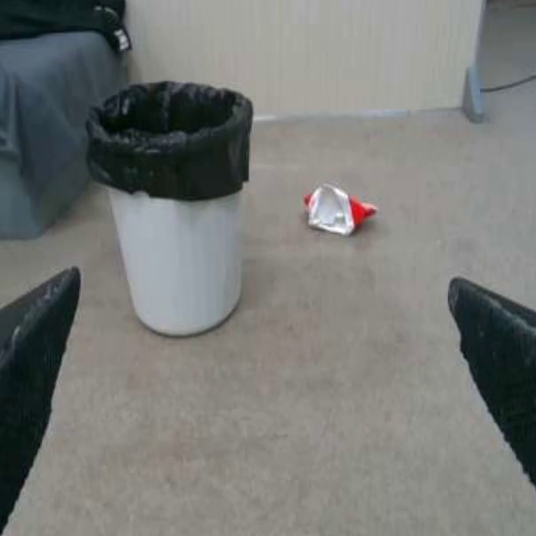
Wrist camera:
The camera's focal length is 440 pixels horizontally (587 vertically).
greater camera distance (the garbage near [333, 210], the trash bin)	The garbage
the trash bin near [166, 142] / the garbage near [333, 210] distance	47.2 cm
length of the garbage near [333, 210]	12.7 cm
